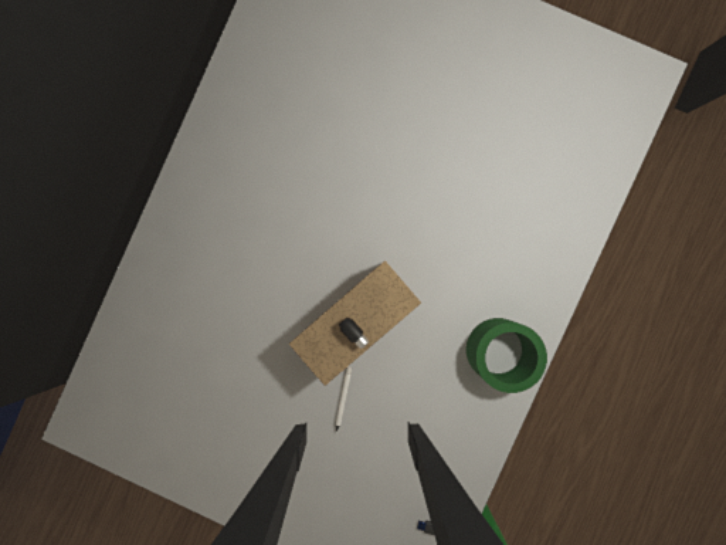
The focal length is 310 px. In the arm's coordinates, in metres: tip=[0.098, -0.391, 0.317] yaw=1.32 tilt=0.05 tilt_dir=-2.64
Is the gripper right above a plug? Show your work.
Plug: pixel (353, 332)
Where the gripper would land: (365, 324)
Gap right in the picture ≈ -0.015 m
Gap up in the picture ≈ -0.007 m
Picture right, in the arm's axes = (cos(yaw), sin(yaw)) = (cos(1.32), sin(1.32)) = (0.248, 0.969)
Picture up, in the arm's axes = (-sin(yaw), cos(yaw)) = (-0.969, 0.248)
Move = gap right · picture right + gap up · picture up = -0.015 · (0.248, 0.969) + (-0.007) · (-0.969, 0.248) = (0.003, -0.016) m
Target = tip + move = (0.098, -0.391) + (0.003, -0.016) = (0.101, -0.407) m
Length of the move = √(0.003² + (-0.016)²) = 0.016 m
Lined up (within 0.02 m)? 0.016 < 0.02, so yes
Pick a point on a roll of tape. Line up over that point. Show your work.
Roll of tape: pixel (525, 365)
Where the gripper would land: (365, 324)
Gap right in the picture ≈ 0.246 m
Gap up in the picture ≈ -0.072 m
Picture right, in the arm's axes = (cos(yaw), sin(yaw)) = (cos(1.32), sin(1.32)) = (0.248, 0.969)
Picture up, in the arm's axes = (-sin(yaw), cos(yaw)) = (-0.969, 0.248)
Move = gap right · picture right + gap up · picture up = 0.246 · (0.248, 0.969) + (-0.072) · (-0.969, 0.248) = (0.131, 0.221) m
Target = tip + move = (0.098, -0.391) + (0.131, 0.221) = (0.229, -0.170) m
Length of the move = √(0.131² + 0.221²) = 0.257 m
Already lined up (within 0.02 m)? 0.257 ≥ 0.02, so no
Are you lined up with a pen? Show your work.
Pen: pixel (343, 398)
Where the gripper would land: (365, 324)
Gap right in the picture ≈ -0.036 m
Gap up in the picture ≈ -0.130 m
Picture right, in the arm's axes = (cos(yaw), sin(yaw)) = (cos(1.32), sin(1.32)) = (0.248, 0.969)
Picture up, in the arm's axes = (-sin(yaw), cos(yaw)) = (-0.969, 0.248)
Move = gap right · picture right + gap up · picture up = -0.036 · (0.248, 0.969) + (-0.130) · (-0.969, 0.248) = (0.117, -0.067) m
Target = tip + move = (0.098, -0.391) + (0.117, -0.067) = (0.215, -0.458) m
Length of the move = √(0.117² + (-0.067)²) = 0.135 m
Lined up (within 0.02 m)? 0.135 ≥ 0.02, so no
